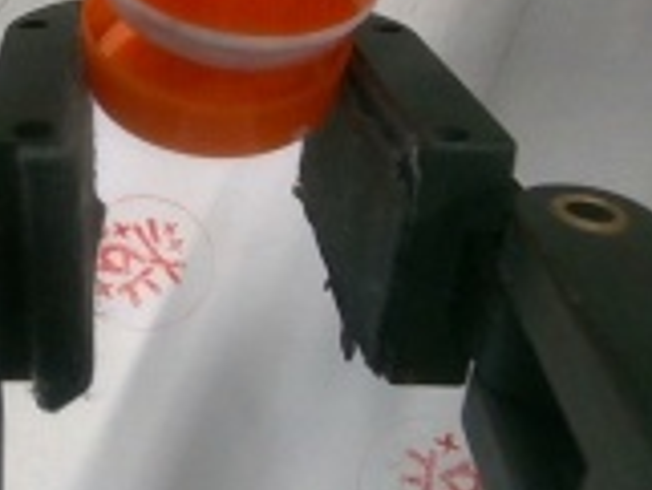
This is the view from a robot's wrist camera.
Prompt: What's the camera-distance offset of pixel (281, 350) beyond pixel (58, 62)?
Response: 6.4 cm

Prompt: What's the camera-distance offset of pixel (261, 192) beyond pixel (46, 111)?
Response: 8.2 cm

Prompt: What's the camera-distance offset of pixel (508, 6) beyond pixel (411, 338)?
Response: 10.1 cm

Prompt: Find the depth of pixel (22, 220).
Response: 6.9 cm

